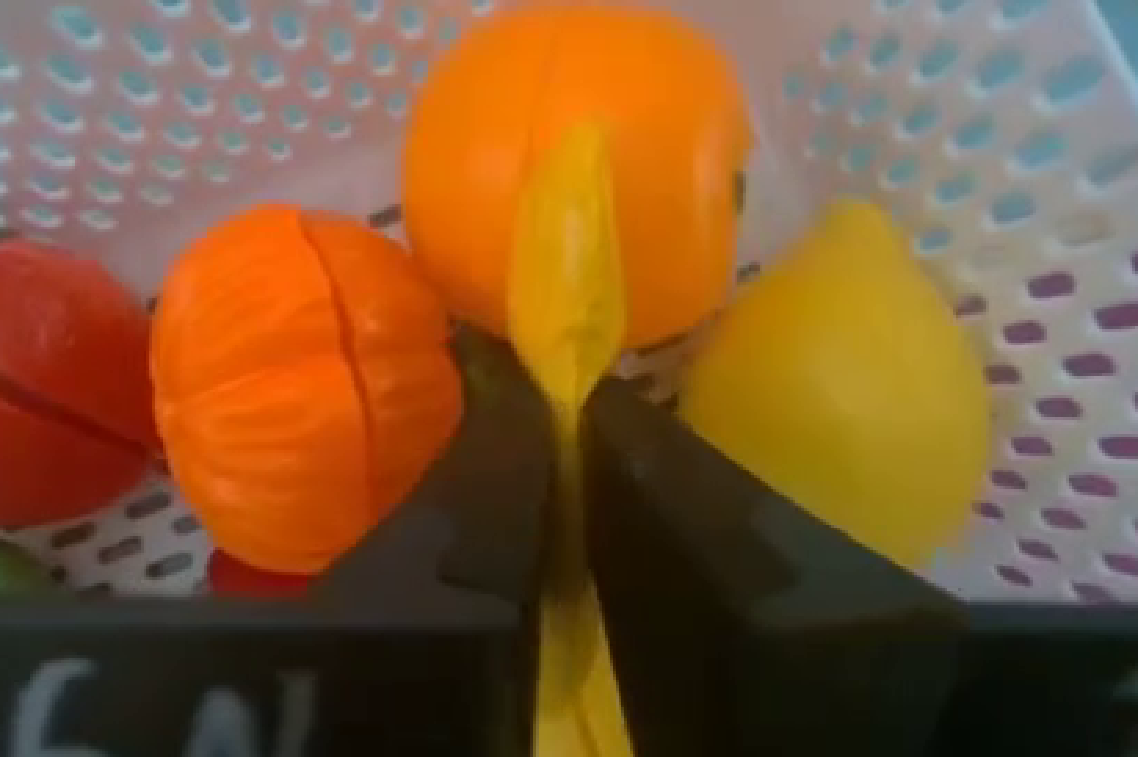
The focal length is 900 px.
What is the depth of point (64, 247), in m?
0.15
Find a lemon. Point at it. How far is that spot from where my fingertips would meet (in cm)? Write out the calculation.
Where the fingertips would meet: at (555, 440), depth: about 10.9 cm
Lemon: at (838, 388), depth: about 12.2 cm
Ahead = object depth - fingertip depth = 12.2 - 10.9 = 1.3 cm
Right of the fingertips: about 4.0 cm
Down from the fingertips: about -0.5 cm
Total distance = sqrt(ahead^2 + right^2 + down^2) = sqrt(1.3^2 + 4.0^2 + (-0.5)^2) = 4.2 cm
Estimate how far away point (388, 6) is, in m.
0.12
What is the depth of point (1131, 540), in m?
0.12
